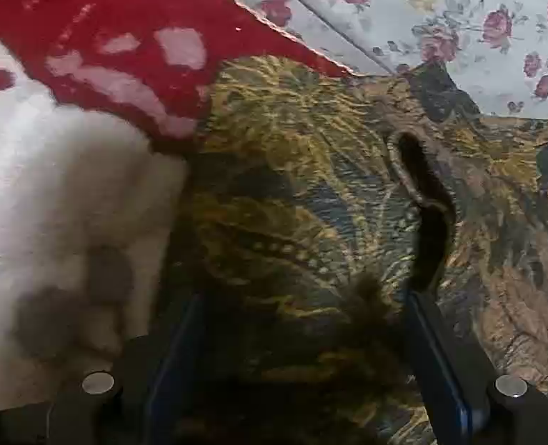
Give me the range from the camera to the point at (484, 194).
18.4 centimeters
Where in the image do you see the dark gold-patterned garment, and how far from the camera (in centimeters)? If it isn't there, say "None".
(379, 229), 15.3 centimeters
